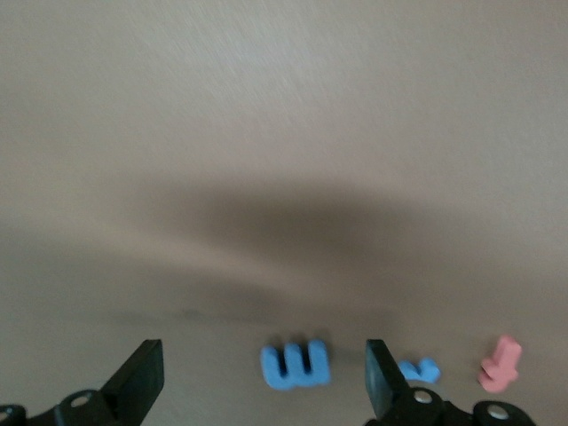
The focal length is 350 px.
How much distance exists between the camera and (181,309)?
0.192 meters

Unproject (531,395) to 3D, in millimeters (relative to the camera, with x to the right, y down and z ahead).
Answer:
(151, 110, 211)

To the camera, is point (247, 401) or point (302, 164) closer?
point (302, 164)

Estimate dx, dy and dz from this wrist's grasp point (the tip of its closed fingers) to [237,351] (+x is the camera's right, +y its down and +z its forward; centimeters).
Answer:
(-1.8, 1.6, 3.5)

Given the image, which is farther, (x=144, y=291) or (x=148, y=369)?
(x=144, y=291)

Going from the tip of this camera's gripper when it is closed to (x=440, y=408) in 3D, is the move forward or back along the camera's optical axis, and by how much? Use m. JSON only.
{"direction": "back", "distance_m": 0.065}

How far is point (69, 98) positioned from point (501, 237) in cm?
23.4

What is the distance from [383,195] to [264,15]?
0.105 metres

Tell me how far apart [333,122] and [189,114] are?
7.1 centimetres

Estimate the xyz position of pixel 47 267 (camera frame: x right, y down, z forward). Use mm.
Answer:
(-130, 28, 185)

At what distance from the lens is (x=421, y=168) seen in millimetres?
176

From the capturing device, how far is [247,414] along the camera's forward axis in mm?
210

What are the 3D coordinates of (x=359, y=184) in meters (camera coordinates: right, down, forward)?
(0.038, -0.017, 0.178)

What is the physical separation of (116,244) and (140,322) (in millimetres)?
47

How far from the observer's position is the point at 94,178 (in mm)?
174

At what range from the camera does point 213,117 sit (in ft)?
0.553

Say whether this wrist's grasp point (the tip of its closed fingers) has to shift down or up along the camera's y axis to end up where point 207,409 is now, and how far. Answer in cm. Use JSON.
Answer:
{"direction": "down", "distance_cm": 5.6}

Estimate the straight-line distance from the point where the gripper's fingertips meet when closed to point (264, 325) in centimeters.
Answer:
3.2

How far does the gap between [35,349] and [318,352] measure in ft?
0.532

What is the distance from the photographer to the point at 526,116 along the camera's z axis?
171mm

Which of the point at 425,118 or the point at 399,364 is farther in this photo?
the point at 399,364

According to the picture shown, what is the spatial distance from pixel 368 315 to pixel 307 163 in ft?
0.305

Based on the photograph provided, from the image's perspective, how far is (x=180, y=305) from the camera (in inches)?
7.56

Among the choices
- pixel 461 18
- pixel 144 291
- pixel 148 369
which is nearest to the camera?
pixel 148 369

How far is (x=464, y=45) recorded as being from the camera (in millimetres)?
163

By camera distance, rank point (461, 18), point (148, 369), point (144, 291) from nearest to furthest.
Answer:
point (148, 369)
point (461, 18)
point (144, 291)

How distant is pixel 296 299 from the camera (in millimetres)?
192
